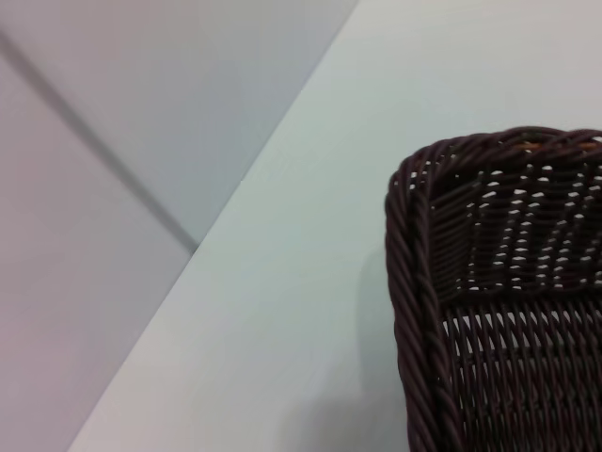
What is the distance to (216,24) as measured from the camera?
1.259 feet

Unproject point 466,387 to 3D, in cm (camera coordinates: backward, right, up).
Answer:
(-31.6, 9.4, -8.7)

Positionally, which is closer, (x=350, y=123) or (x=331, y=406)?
(x=331, y=406)

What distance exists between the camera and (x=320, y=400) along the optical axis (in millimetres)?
352

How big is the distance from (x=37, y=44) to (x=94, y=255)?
13.1cm

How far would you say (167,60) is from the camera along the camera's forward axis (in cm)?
36.0

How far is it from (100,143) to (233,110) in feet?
0.382

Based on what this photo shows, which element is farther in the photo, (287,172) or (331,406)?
(287,172)

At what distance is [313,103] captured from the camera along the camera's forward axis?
47.8 centimetres

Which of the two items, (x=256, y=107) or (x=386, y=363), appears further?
(x=256, y=107)

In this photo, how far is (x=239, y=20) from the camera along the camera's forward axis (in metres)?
0.400

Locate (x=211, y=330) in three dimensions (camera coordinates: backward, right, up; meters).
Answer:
(-0.407, -0.059, -0.073)

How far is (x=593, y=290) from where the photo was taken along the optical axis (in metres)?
0.335

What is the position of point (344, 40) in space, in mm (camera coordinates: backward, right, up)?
(-494, 43, 161)

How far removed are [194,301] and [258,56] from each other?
189mm

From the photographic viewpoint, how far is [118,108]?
342 millimetres

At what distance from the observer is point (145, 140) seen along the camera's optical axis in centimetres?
36.5

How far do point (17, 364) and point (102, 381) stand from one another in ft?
0.242

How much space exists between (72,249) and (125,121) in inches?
3.26

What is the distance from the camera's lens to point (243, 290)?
415 mm

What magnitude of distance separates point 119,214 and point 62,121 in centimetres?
7.4
